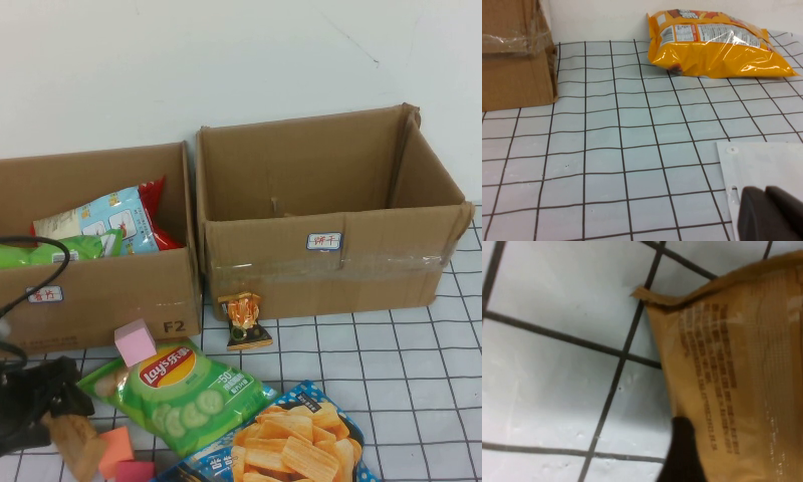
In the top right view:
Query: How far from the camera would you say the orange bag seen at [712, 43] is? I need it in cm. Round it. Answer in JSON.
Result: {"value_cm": 51}
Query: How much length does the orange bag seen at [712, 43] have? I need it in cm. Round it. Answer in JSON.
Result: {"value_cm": 22}
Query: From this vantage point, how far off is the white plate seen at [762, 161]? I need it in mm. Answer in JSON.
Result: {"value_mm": 402}
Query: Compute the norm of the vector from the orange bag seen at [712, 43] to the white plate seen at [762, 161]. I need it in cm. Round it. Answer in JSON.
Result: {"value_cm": 21}
